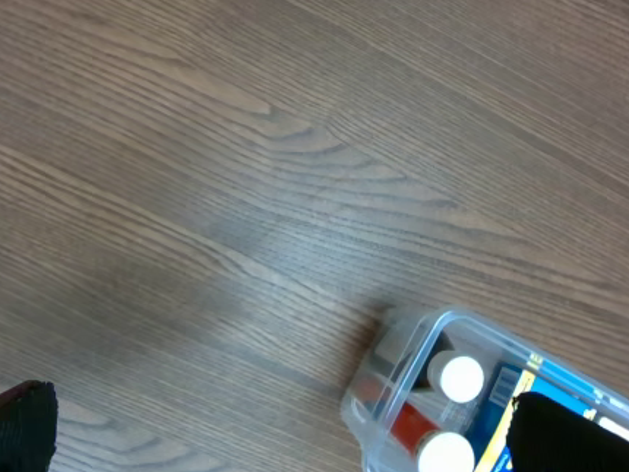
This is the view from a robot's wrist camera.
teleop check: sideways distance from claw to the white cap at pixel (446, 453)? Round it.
right by 10 centimeters

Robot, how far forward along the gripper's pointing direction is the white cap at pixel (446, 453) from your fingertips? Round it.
approx. 12 centimeters

